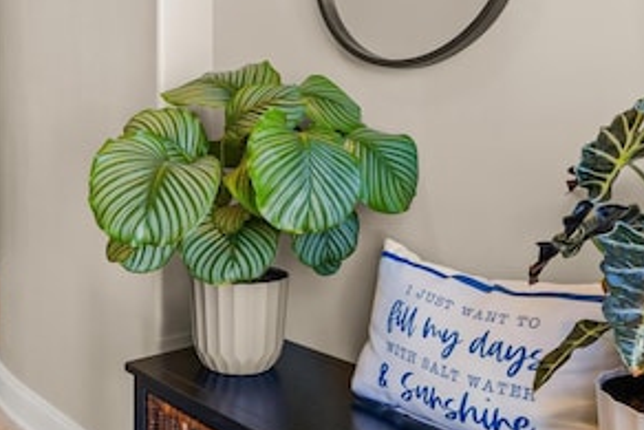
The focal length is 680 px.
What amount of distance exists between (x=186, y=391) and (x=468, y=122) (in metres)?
0.78

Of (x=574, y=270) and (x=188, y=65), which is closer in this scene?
(x=574, y=270)

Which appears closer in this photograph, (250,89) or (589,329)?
(589,329)

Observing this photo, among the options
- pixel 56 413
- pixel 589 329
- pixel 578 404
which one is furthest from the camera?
pixel 56 413

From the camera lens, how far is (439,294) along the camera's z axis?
1.29m

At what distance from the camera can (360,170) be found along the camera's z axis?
4.07 feet

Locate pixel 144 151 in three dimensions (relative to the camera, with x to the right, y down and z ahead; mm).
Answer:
(-341, -122, 1263)

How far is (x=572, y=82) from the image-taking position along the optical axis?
4.11 ft

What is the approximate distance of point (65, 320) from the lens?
2200mm

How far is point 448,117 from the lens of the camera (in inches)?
56.1

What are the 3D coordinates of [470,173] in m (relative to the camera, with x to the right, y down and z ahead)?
(0.28, -0.09, 1.40)

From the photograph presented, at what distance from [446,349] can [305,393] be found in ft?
1.07

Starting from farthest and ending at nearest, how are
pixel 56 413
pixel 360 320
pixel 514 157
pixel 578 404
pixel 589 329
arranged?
pixel 56 413, pixel 360 320, pixel 514 157, pixel 578 404, pixel 589 329

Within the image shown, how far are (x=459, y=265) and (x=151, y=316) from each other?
0.86 m

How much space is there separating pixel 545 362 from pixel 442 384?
1.13 ft

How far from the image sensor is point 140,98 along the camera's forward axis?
71.5 inches

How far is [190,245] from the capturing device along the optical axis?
137cm

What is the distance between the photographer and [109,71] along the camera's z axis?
1.92 metres

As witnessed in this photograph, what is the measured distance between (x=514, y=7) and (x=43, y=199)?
1656 millimetres

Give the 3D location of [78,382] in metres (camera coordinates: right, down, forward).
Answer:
(-0.79, 0.54, 2.16)

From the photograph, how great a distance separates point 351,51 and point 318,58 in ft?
0.39

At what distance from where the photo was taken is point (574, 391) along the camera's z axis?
1124 mm

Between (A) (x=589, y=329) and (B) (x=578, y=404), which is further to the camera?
(B) (x=578, y=404)
